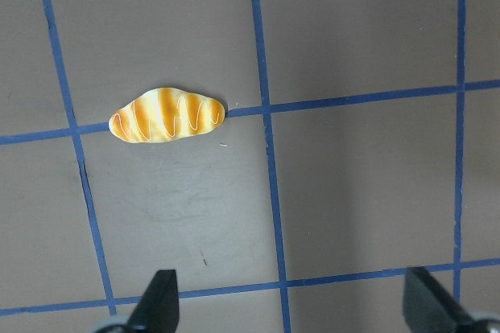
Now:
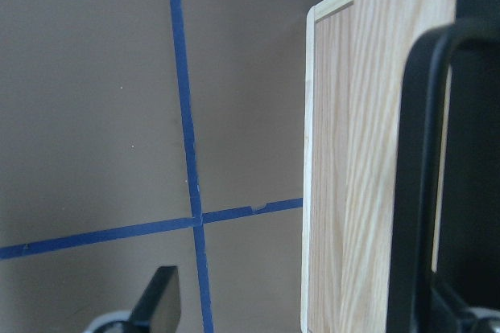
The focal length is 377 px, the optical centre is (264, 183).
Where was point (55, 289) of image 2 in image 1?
[361, 130]
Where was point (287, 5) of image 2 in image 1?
out of view
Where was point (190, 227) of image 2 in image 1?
[454, 92]
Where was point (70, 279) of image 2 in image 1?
[371, 124]
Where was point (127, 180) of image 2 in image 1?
[414, 54]
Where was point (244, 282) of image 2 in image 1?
[491, 142]
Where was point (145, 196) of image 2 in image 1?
[425, 67]
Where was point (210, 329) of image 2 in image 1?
[460, 176]
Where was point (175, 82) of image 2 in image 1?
out of view
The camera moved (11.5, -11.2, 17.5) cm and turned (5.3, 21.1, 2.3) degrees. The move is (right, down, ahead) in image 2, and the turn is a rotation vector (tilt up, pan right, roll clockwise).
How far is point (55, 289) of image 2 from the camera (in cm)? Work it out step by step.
Same point in image 1: (361, 130)
Lens distortion: small
With the camera's turn undone = (361, 130) rotated by (-5.3, -21.1, -2.3) degrees = (218, 165)
Disparity in x = 218 − 55 = 163 px
Pixels from centre = 218 − 264 = -46 px
Depth = (focal length × move right − pixels from centre × move ahead) / disparity = (377 × 11.5 − (-46) × 17.5) / 163 = (4335.5 − (-805)) / 163 = 5140.5 / 163 = 31.5 cm
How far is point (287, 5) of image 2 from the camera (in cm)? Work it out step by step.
Same point in image 1: out of view, so can't triangulate
Depth by eye ≈ 35.4 cm
